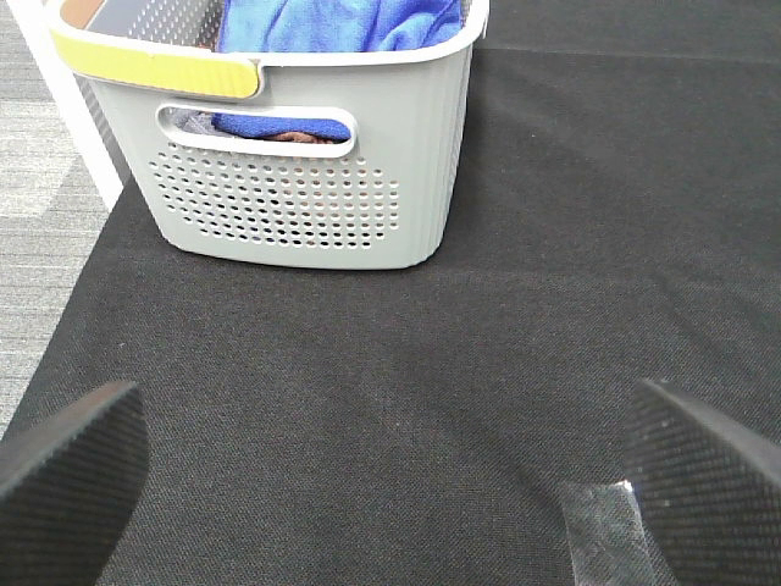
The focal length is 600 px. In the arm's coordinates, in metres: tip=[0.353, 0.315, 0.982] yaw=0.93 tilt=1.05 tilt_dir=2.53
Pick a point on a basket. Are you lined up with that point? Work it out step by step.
Basket: at (306, 183)
Going straight down, the gripper lands: below the image
Error right in the image ~ -0.055 m
Error up in the image ~ 0.238 m
Image right, in the arm's axes = (cos(yaw), sin(yaw)) = (cos(0.93), sin(0.93)) = (0.598, 0.802)
Image up, in the arm's axes = (-sin(yaw), cos(yaw)) = (-0.802, 0.598)
Move = error right * image right + error up * image up = -0.055 * (0.598, 0.802) + 0.238 * (-0.802, 0.598) = (-0.224, 0.098) m
New position = tip + move = (0.353, 0.315) + (-0.224, 0.098) = (0.129, 0.413) m
Distance to move = sqrt((-0.224)**2 + 0.098**2) = 0.244 m
Lined up (within 0.02 m)? 0.244 >= 0.02, so no
